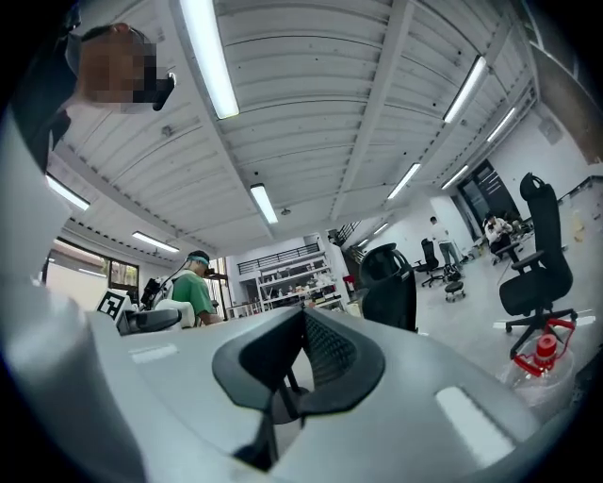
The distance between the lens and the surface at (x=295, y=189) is 2.58 m.
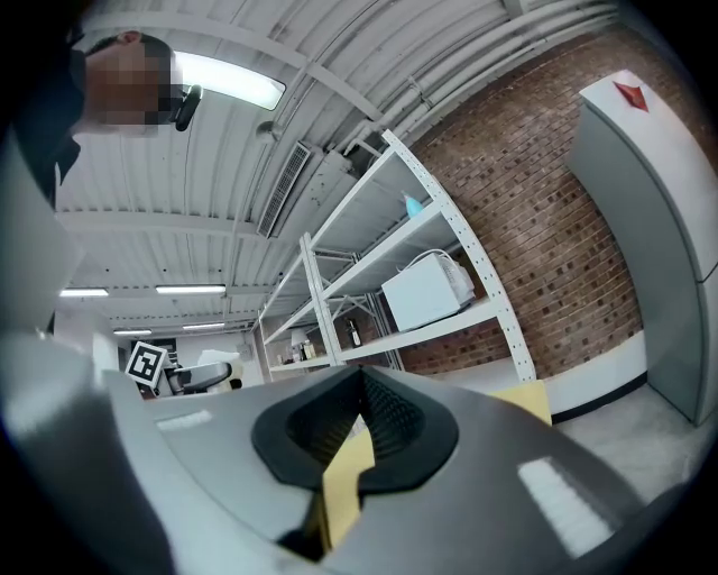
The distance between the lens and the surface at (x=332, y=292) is 1.03 m.
